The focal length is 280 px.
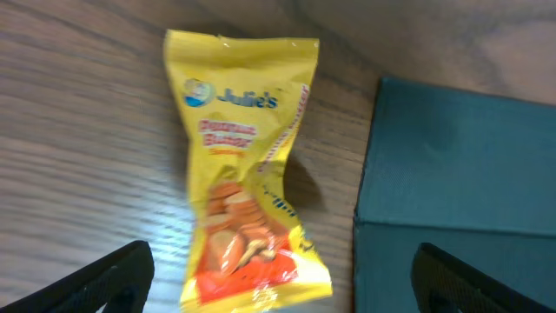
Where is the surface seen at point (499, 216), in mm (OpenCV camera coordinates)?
(137, 37, 173)

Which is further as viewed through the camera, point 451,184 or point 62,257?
point 451,184

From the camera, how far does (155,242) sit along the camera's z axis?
0.147 metres

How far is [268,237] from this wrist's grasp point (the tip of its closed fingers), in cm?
1.9

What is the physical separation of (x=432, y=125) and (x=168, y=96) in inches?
5.59

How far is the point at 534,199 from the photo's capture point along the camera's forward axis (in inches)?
6.90

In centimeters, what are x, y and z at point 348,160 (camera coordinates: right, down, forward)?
(3.8, 0.2, 15.5)

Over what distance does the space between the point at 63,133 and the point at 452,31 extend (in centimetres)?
20.5

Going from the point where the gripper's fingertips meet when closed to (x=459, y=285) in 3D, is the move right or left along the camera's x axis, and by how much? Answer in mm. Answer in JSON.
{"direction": "right", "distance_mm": 46}

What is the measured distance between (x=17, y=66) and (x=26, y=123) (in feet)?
0.083

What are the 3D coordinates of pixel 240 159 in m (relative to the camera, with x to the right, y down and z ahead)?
(-0.016, 0.001, 0.112)

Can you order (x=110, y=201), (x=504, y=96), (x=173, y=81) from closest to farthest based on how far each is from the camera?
(x=173, y=81)
(x=110, y=201)
(x=504, y=96)

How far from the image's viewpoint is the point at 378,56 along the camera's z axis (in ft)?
0.485

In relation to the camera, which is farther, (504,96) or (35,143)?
(504,96)

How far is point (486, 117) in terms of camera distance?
16.2 cm

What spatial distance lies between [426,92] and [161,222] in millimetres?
158

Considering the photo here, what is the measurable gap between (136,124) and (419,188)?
0.512 ft

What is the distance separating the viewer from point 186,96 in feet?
0.372

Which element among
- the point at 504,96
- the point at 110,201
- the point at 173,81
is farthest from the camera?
the point at 504,96

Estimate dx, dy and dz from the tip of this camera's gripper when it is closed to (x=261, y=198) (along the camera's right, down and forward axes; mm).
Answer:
(-7, -16, 26)

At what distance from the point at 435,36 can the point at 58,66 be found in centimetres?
18.9

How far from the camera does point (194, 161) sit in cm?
11.3

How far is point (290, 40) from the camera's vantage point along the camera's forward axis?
0.401ft

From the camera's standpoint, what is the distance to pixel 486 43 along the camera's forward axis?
0.510ft

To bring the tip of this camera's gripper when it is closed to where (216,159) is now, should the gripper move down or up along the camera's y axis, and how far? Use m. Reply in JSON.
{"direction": "up", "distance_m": 0.033}

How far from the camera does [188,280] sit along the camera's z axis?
0.122 m

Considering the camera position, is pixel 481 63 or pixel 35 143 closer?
pixel 35 143
